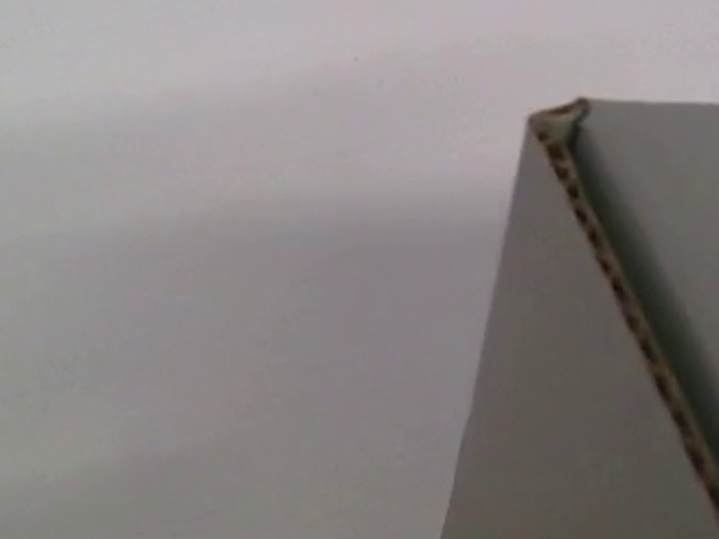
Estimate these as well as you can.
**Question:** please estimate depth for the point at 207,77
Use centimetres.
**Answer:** 19.7

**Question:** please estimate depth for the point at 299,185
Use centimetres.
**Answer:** 18.2

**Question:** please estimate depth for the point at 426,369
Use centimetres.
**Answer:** 16.0

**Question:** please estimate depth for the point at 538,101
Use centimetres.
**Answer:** 20.1

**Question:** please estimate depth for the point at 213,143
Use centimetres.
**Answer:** 18.6

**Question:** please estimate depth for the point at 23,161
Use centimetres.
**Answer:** 18.0

